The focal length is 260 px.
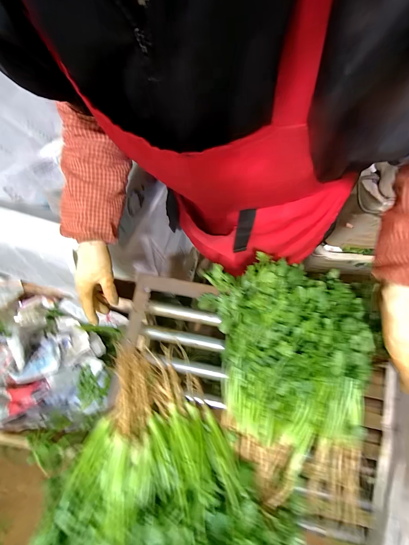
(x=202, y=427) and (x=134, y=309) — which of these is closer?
(x=202, y=427)

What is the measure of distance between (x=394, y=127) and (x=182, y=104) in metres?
0.12

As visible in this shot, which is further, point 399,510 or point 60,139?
point 60,139

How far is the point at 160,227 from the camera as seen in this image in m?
0.78

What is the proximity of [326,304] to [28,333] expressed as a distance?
3.172 feet

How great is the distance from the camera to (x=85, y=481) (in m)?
0.41

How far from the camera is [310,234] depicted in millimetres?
507

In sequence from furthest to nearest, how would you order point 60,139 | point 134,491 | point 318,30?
point 60,139
point 134,491
point 318,30

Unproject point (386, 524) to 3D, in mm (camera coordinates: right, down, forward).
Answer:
(255, 353, 360)

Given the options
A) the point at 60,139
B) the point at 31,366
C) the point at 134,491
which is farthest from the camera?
the point at 31,366

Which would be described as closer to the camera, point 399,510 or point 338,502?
point 399,510

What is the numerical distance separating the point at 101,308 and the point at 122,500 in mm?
285

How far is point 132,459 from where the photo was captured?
0.37 metres

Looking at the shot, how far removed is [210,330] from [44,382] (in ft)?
1.93

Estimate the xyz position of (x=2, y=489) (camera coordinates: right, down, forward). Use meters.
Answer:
(-0.941, 1.010, 1.197)

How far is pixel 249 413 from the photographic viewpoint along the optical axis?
398 mm

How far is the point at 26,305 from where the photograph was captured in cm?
99.0

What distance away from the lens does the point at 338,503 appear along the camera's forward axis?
0.39m

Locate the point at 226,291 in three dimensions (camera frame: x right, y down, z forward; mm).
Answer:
(41, 34, 475)

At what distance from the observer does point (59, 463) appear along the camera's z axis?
0.79 metres

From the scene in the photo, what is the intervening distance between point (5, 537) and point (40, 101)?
1.72m

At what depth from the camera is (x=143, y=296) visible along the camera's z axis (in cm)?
49.1

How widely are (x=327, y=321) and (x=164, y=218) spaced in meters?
0.56
